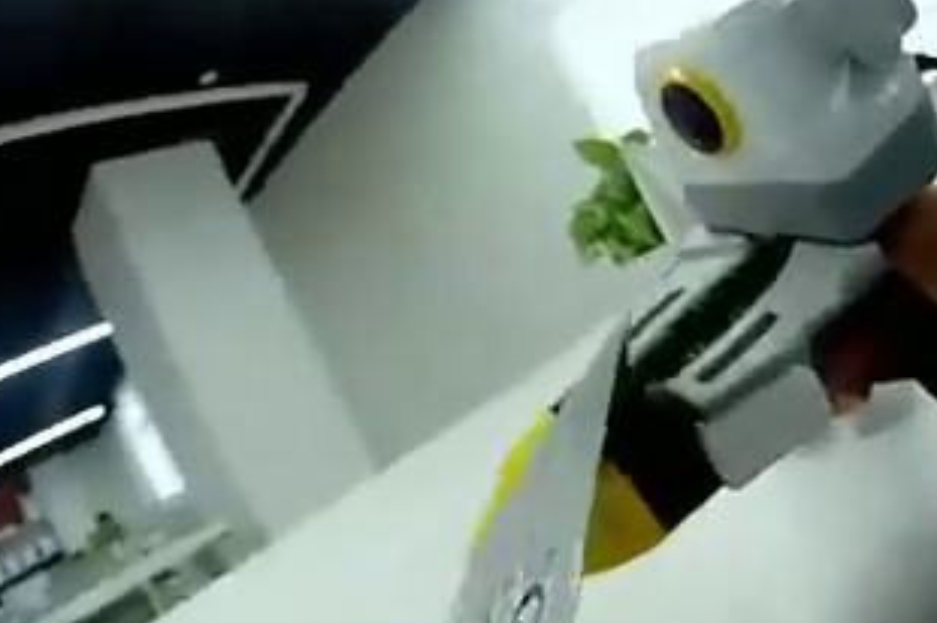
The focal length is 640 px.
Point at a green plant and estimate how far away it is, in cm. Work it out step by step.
Pixel: (609, 225)
Opposite edges: (602, 138), (620, 264)
Size in pixels = sqrt((620 - 602)**2 + (264 - 138)**2) = 127 px
Real size ~ 24.7 cm
Distance from the camera = focal length * real size / size in pixels = 640 * 24.7 / 127 = 124.5 cm
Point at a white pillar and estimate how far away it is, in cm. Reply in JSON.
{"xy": [228, 367], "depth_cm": 276.7}
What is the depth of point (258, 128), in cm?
342.6
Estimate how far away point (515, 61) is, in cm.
268.6
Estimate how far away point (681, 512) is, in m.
0.15
